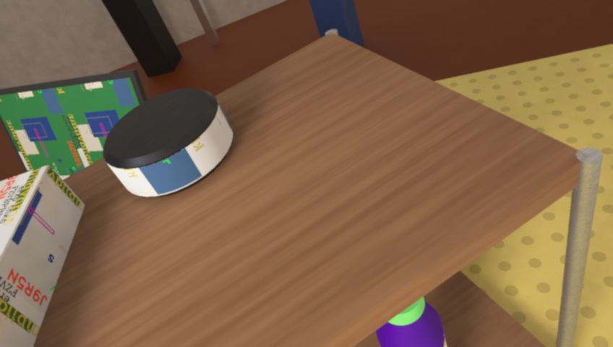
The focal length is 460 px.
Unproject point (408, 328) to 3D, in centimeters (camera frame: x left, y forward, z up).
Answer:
(-6.5, 29.2, -9.9)

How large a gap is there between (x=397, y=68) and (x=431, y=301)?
229mm

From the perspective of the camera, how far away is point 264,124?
33.3cm

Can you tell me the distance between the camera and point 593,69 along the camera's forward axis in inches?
24.93

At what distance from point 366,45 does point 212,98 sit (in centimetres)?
210.0

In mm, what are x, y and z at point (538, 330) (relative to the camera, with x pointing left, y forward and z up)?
(-204, 402, -139)

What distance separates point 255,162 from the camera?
11.90 inches

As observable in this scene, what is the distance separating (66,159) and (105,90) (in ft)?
0.571

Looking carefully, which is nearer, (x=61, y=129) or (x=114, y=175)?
(x=114, y=175)

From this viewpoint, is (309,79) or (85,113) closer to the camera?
(309,79)

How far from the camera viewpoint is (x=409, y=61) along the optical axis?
2069mm

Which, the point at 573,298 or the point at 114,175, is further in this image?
the point at 114,175

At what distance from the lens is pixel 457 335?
0.403 meters

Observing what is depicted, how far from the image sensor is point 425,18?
2321mm

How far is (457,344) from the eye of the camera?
397 mm

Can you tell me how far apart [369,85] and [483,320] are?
0.237 m

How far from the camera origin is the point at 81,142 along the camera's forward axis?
2.337ft
